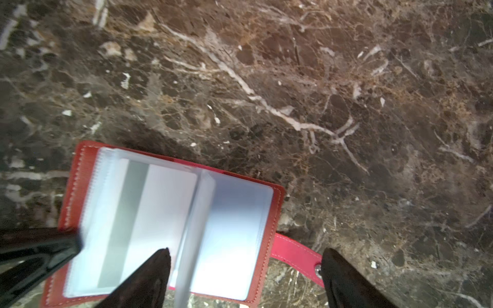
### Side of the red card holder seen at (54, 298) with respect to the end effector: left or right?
left

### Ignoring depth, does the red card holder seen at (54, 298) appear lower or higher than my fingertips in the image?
lower

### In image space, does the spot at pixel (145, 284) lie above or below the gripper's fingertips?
below

